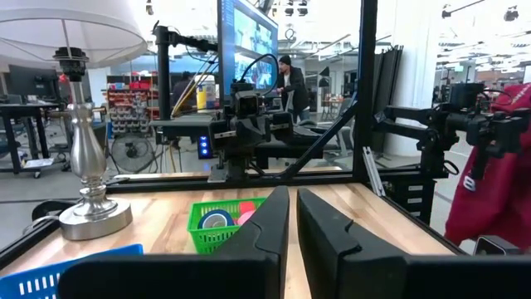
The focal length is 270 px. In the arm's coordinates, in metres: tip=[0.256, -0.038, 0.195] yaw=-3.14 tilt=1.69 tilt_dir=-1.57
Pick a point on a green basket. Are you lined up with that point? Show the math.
Green basket: at (209, 237)
Where the gripper would land if lowered vertically: below the image
Error right in the image ≈ -0.114 m
Error up in the image ≈ 0.316 m
Image right, in the arm's axes = (cos(yaw), sin(yaw)) = (cos(-3.14), sin(-3.14)) = (-1.000, -0.002)
Image up, in the arm's axes = (-sin(yaw), cos(yaw)) = (0.002, -1.000)
Move = error right * image right + error up * image up = -0.114 * (-1.000, -0.002) + 0.316 * (0.002, -1.000) = (0.115, -0.316) m
Target = tip + move = (0.256, -0.038) + (0.115, -0.316) = (0.371, -0.354) m
Length of the move = sqrt(0.115^2 + (-0.316)^2) = 0.336 m
Lined up (within 0.02 m)? 0.336 >= 0.02, so no
